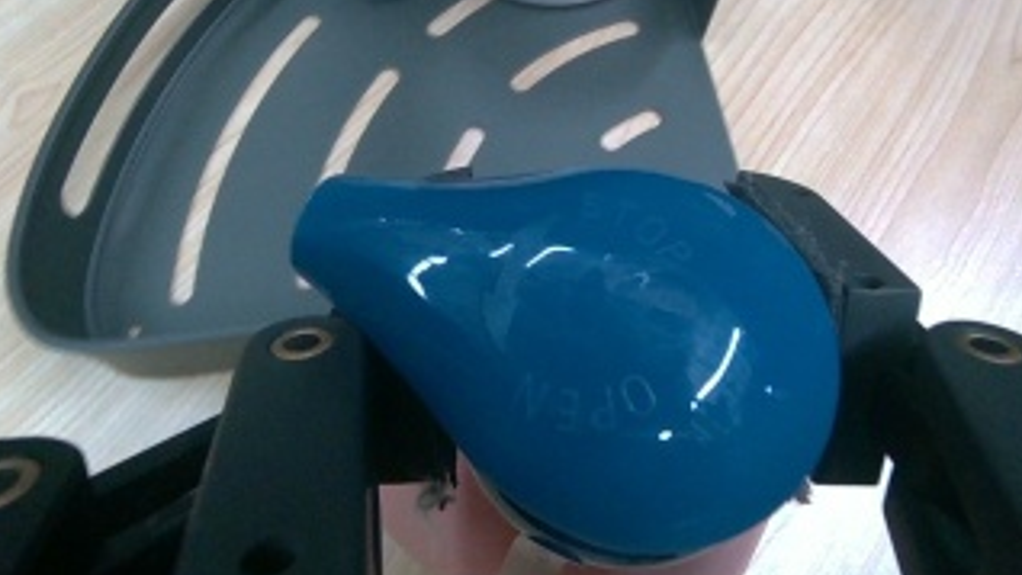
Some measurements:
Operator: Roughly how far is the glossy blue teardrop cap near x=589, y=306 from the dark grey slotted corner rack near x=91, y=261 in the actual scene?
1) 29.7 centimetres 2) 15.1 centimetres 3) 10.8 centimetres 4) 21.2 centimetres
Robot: 4
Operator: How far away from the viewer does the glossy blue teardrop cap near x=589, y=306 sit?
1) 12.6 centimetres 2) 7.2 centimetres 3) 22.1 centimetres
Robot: 2
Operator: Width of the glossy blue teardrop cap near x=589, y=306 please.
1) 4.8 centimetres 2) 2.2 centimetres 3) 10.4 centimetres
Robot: 1
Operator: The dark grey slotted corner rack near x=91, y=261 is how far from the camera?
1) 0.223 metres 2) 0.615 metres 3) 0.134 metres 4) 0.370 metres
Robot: 1
